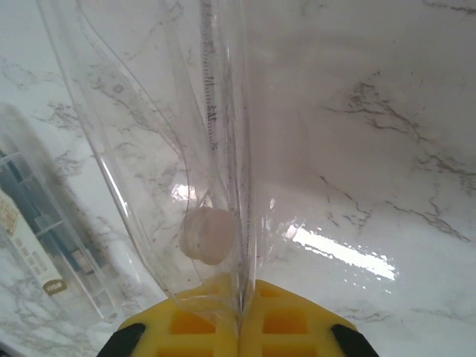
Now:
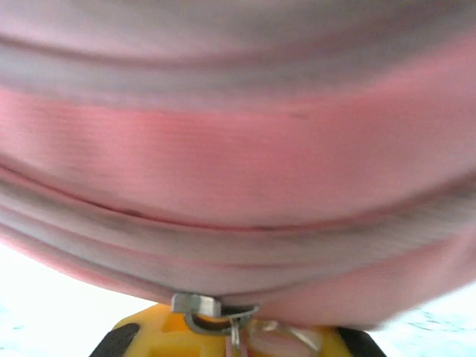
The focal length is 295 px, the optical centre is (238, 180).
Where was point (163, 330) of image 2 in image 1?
on the gripper
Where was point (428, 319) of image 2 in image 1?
out of view
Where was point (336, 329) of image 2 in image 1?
on the gripper
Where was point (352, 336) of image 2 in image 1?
on the gripper
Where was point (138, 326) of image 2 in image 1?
on the gripper
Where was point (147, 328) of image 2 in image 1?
on the gripper
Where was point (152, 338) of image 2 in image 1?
on the gripper
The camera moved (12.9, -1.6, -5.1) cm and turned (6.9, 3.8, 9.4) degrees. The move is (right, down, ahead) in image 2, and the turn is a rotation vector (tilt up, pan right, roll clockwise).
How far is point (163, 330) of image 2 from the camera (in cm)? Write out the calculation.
In image 1: it moves with the camera, so can't triangulate
Estimated depth: about 6.3 cm
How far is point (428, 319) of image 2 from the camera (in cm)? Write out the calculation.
In image 1: out of view, so can't triangulate
Estimated depth: about 14.3 cm
